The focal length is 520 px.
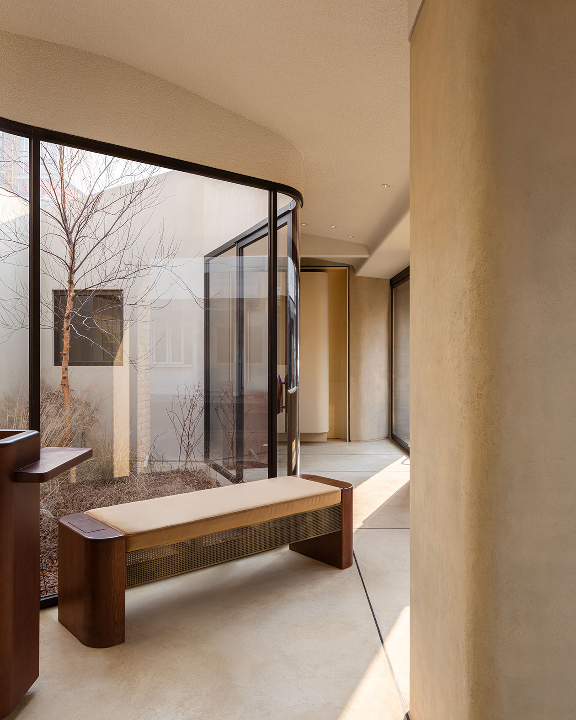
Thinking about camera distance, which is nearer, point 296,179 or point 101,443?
point 101,443

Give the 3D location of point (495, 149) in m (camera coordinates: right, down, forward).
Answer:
(0.49, -0.50, 1.24)

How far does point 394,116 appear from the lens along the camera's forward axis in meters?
3.32

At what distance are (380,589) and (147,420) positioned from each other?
166 cm

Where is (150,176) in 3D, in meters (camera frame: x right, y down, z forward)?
(-0.82, -1.10, 3.13)

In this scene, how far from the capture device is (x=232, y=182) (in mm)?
3541

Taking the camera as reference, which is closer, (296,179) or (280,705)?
(280,705)

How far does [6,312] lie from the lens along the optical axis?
8.71 ft

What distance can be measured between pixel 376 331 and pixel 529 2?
6.86 m

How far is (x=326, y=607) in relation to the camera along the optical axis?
2.70 metres

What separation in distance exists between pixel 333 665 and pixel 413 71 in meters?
2.33

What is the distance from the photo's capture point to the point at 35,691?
2.01 meters

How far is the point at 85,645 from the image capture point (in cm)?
233

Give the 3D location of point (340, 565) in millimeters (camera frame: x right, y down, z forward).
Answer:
(324, 1263, 3217)

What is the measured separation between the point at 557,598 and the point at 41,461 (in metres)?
1.77

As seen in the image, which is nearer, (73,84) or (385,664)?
(385,664)

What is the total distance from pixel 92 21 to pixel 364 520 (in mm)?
3709

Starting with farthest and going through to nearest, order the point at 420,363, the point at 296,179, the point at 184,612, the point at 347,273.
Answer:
the point at 347,273
the point at 296,179
the point at 184,612
the point at 420,363

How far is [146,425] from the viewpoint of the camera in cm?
313

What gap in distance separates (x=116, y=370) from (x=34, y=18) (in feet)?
5.85

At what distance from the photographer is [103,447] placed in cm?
298

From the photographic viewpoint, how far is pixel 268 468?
3.84 m

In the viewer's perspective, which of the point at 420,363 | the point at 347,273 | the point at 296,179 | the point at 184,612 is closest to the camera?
the point at 420,363
